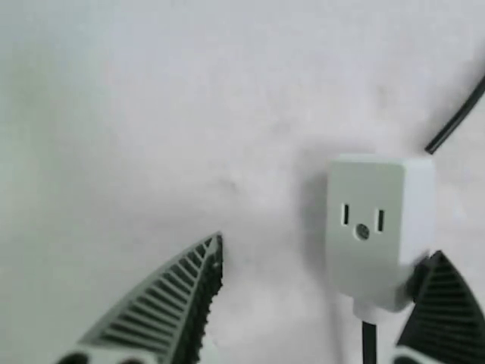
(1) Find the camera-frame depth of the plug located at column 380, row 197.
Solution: It's 10.7 centimetres away.
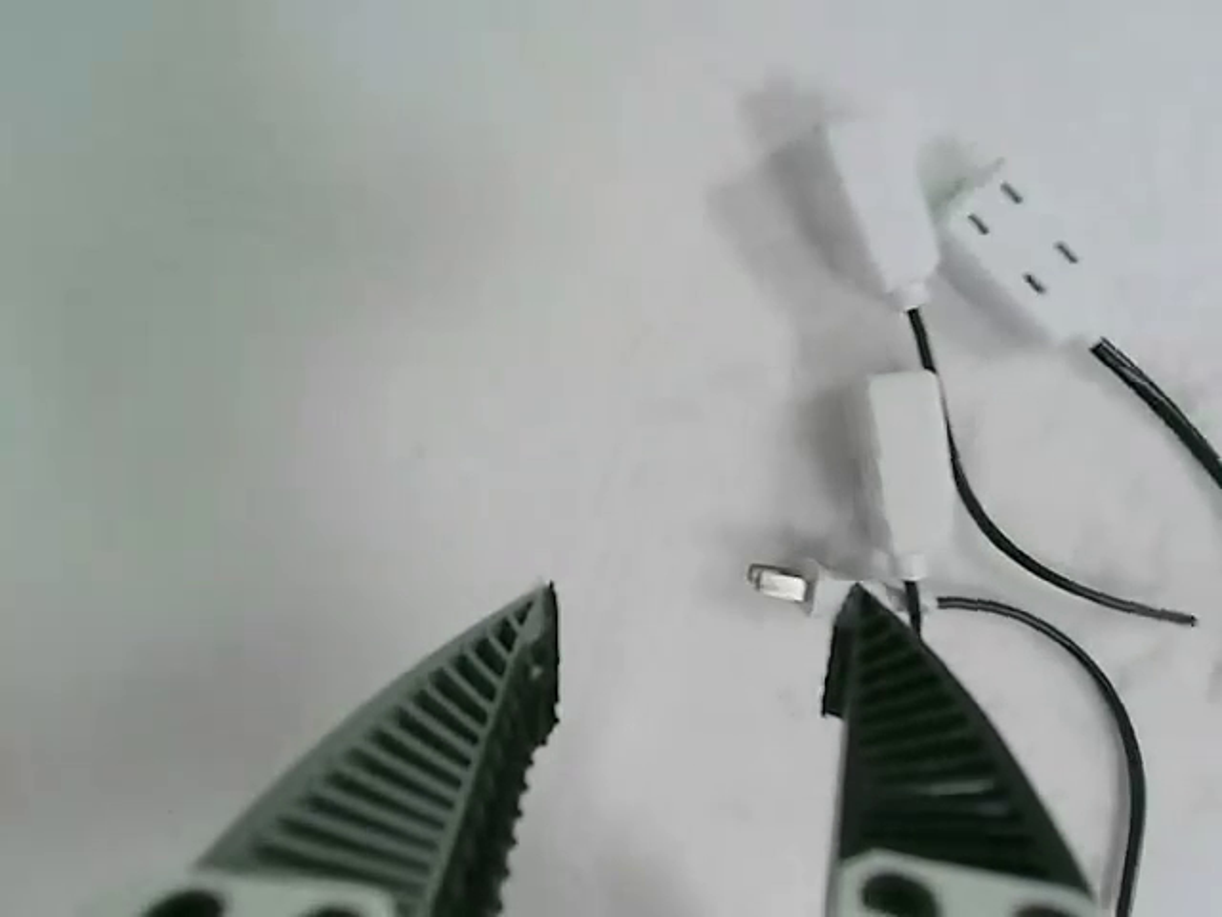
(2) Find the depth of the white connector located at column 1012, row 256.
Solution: It's 23.5 centimetres away.
